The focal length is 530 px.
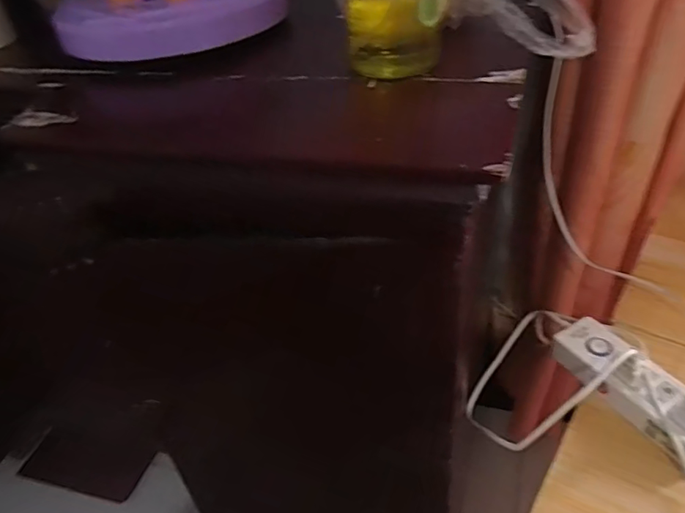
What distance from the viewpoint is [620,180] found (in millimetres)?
647

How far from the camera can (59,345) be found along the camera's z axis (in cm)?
102.6

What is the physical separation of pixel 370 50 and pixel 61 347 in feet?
2.87

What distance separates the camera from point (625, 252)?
2.404 feet

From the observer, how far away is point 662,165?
26.54 inches

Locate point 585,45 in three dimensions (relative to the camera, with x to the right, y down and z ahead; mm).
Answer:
(216, -187, 456)

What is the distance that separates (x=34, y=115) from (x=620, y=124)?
605mm

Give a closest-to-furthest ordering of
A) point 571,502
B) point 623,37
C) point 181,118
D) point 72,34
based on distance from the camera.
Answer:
1. point 571,502
2. point 72,34
3. point 623,37
4. point 181,118

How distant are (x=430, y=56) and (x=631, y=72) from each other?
28.4 centimetres

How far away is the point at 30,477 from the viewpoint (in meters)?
1.10

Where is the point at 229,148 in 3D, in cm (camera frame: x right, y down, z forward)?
(-15.4, -15.0, 73.8)

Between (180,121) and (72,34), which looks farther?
(180,121)

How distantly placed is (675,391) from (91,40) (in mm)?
624

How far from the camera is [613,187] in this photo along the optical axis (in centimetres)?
64.9

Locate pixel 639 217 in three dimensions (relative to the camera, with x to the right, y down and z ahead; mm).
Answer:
(415, -55, 717)

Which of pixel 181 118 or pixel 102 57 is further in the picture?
pixel 181 118

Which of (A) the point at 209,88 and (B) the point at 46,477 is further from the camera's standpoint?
(B) the point at 46,477

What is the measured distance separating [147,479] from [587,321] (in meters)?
0.93

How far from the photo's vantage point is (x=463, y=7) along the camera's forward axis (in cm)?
50.6

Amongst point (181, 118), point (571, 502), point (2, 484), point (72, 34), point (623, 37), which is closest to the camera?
point (571, 502)

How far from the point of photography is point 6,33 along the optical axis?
626mm

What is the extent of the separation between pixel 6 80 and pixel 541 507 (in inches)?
28.78

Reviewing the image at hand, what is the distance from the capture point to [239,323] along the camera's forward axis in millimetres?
761
